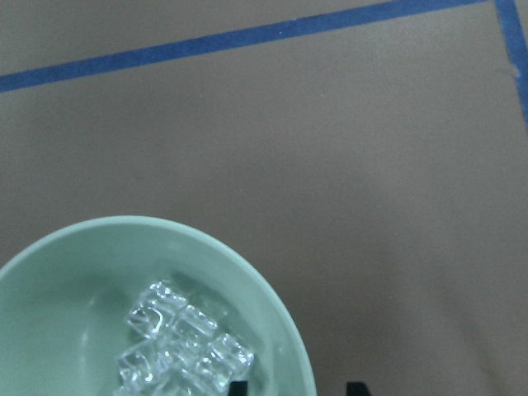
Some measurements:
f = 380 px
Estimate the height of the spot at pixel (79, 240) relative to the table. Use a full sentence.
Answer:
Measured up from the table, the spot at pixel (79, 240) is at 5.1 cm.
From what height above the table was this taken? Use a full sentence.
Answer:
The camera is 19.1 cm above the table.
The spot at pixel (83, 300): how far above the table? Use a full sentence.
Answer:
The spot at pixel (83, 300) is 1.8 cm above the table.
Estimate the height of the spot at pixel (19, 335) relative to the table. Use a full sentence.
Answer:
Relative to the table, the height of the spot at pixel (19, 335) is 3.6 cm.
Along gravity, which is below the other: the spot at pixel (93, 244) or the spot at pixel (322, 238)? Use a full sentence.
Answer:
Of the spot at pixel (93, 244) and the spot at pixel (322, 238), the spot at pixel (322, 238) is lower.
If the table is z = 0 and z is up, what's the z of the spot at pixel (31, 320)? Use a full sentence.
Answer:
Measured up from the table, the spot at pixel (31, 320) is at 3.3 cm.
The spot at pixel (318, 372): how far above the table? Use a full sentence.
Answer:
The spot at pixel (318, 372) is 0.0 cm above the table.
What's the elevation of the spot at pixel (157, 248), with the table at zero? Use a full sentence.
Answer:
Relative to the table, the height of the spot at pixel (157, 248) is 3.7 cm.
